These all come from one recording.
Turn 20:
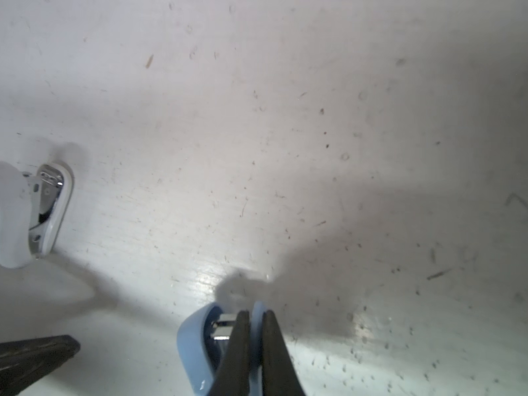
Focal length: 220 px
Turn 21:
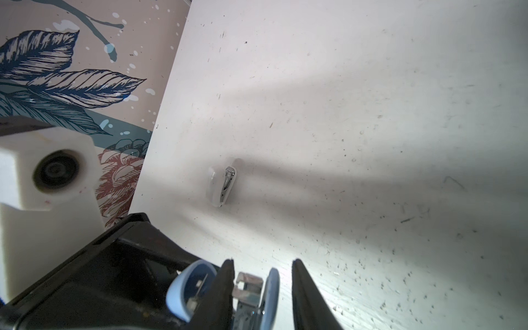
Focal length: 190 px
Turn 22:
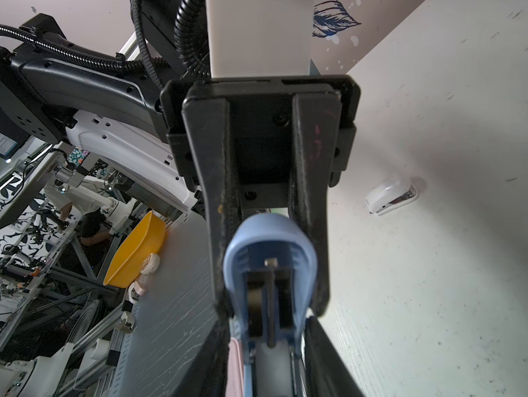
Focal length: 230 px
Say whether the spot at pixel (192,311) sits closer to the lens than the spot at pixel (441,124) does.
no
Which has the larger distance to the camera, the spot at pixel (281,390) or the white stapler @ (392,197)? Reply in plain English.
Farther: the white stapler @ (392,197)
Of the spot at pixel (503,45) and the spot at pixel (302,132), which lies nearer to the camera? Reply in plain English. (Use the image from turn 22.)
Going with the spot at pixel (302,132).
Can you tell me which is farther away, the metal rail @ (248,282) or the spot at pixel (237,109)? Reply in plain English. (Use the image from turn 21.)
The spot at pixel (237,109) is deeper.
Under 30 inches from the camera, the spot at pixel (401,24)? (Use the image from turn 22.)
yes
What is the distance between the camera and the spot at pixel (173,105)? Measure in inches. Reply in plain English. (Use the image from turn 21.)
Depth: 19.5 inches.
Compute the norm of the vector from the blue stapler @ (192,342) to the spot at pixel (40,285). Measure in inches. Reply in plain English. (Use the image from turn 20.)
I'd say 5.2 inches.
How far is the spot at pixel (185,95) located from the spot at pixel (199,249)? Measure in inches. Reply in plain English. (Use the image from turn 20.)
About 3.3 inches.
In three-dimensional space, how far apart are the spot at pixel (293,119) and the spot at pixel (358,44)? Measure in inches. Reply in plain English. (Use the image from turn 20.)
Estimated: 1.8 inches.
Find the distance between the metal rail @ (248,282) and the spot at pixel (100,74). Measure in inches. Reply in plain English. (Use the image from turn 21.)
It comes to 25.6 inches.
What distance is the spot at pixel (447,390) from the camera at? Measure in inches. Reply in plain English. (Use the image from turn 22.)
About 7.9 inches.
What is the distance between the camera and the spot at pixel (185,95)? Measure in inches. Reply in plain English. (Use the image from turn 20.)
4.9 inches, roughly.
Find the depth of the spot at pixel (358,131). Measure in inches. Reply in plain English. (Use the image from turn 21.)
Roughly 7.9 inches from the viewpoint.
